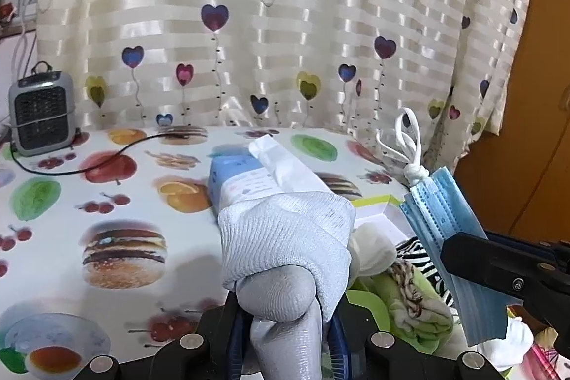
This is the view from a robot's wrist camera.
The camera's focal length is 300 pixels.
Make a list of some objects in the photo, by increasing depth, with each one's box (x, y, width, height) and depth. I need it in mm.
- green rolled cloth: [353, 259, 101, 95]; 200 mm
- white rolled sock: [477, 317, 57, 54]; 204 mm
- white rolled sock: [348, 223, 49, 60]; 271 mm
- blue tissue pack: [208, 153, 74, 61]; 314 mm
- gray portable heater: [9, 71, 67, 85]; 343 mm
- storage box: [352, 195, 62, 50]; 423 mm

